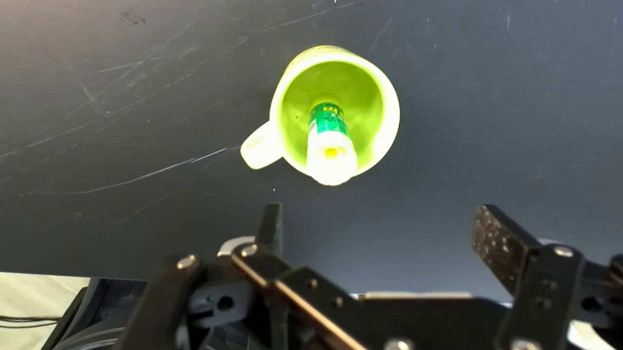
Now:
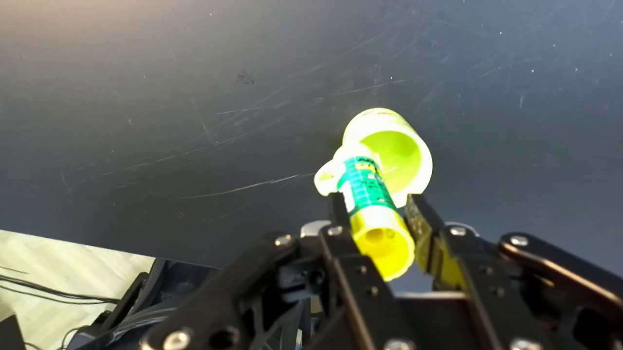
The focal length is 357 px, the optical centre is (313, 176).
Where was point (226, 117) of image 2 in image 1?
[115, 76]
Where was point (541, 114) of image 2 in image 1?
[534, 38]
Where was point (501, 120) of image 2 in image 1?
[484, 50]
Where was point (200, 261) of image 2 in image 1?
[116, 274]
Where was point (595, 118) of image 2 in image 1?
[601, 39]
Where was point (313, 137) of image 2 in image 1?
[240, 94]
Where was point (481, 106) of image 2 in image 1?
[457, 33]
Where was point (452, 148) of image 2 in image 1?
[424, 94]
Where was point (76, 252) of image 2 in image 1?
hidden
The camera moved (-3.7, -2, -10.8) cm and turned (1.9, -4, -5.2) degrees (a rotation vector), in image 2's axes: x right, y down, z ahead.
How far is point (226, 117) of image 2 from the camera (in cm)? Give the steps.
In image 1: (115, 76)
Lens distortion: small
Without the rotation = (115, 76) rotated by (-1.9, 4, 5.2) degrees = (157, 76)
Parallax in x = 157 - 226 = -69 px
Pixels from centre = 157 - 313 = -156 px
Depth = (focal length · move right - pixels from centre · move ahead) / parallax = (357 · (-3.7) - (-156) · (-10.8)) / (-69) = (-1320.9 - 1684.8) / (-69) = -3005.7 / (-69) = 43.6 cm
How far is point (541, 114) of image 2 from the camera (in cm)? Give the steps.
In image 1: (534, 38)
Lens distortion: small
Without the rotation = (534, 38) rotated by (-1.9, 4, 5.2) degrees = (579, 67)
Parallax in y = 67 - 114 = -47 px
Pixels from centre = 67 - 176 = -109 px
Depth = (focal length · move down - pixels from centre · move ahead) / parallax = (357 · (-2) - (-109) · (-10.8)) / (-47) = (-714 - 1177.2) / (-47) = -1891.2 / (-47) = 40.2 cm
